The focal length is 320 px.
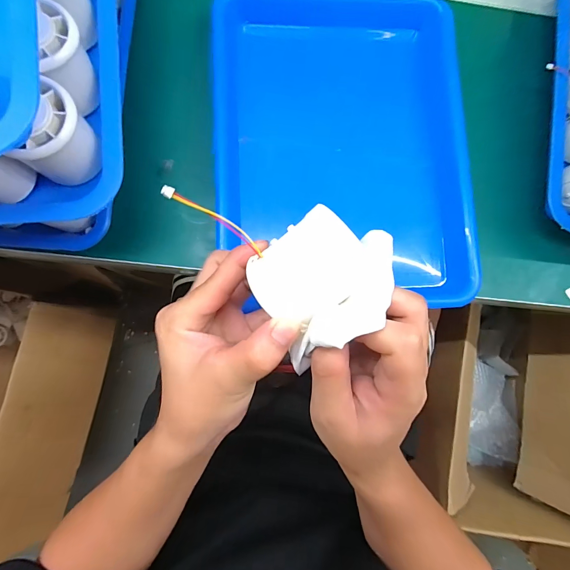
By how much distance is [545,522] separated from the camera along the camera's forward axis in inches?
27.08

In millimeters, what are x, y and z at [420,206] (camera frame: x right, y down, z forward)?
(145, -84, 341)

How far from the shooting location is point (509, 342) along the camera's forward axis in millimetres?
880

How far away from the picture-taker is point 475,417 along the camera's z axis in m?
0.93

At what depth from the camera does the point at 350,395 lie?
19.1cm

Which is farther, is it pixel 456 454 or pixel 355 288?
pixel 456 454

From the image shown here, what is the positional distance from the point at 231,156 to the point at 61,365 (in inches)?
23.06

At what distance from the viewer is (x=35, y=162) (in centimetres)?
21.8

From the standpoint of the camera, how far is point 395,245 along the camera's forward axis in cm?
35.1

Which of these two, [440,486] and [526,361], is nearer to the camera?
[440,486]

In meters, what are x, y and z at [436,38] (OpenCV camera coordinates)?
(0.162, -0.263, 0.333)

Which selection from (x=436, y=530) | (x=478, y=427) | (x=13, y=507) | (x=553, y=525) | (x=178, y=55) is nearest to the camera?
(x=436, y=530)

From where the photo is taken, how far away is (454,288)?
0.32 meters

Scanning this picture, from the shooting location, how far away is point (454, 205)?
324mm

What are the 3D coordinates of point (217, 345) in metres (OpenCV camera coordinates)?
(-0.041, 0.036, 0.196)

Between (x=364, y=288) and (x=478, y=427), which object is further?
(x=478, y=427)

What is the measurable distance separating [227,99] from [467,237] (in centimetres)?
27.5

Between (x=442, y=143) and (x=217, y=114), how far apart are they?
231mm

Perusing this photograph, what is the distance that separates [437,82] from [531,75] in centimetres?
12.9

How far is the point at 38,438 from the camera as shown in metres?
0.62

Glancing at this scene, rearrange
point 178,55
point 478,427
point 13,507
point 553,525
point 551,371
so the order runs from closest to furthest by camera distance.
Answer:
1. point 178,55
2. point 13,507
3. point 553,525
4. point 551,371
5. point 478,427

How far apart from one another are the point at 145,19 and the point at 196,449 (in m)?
0.41

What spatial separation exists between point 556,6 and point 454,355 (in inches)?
21.78
